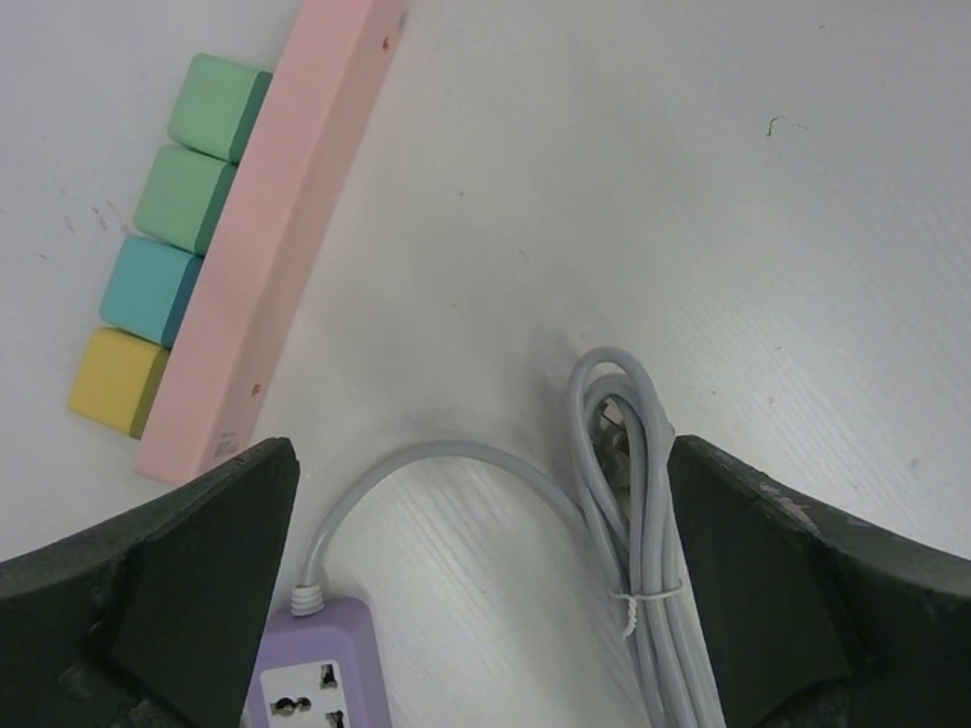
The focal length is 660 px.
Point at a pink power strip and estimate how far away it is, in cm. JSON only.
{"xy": [316, 109], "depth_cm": 25.4}
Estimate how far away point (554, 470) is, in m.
0.293
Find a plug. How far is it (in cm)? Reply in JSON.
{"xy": [316, 689], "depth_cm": 26.7}
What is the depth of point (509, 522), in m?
0.293
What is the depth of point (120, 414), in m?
0.274
